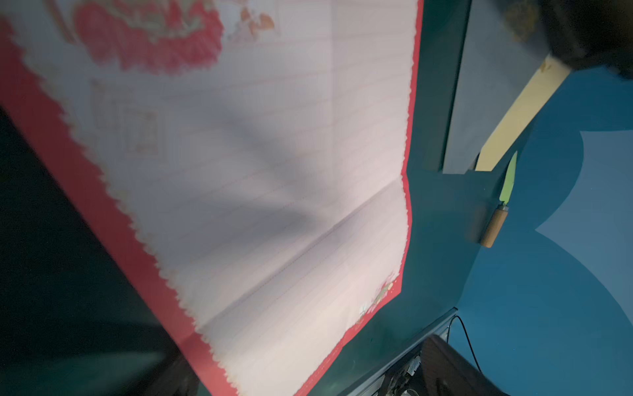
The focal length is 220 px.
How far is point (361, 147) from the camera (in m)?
0.118
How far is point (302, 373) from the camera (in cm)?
15.8
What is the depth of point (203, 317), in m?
0.092
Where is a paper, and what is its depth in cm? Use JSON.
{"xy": [234, 109], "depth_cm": 7.1}
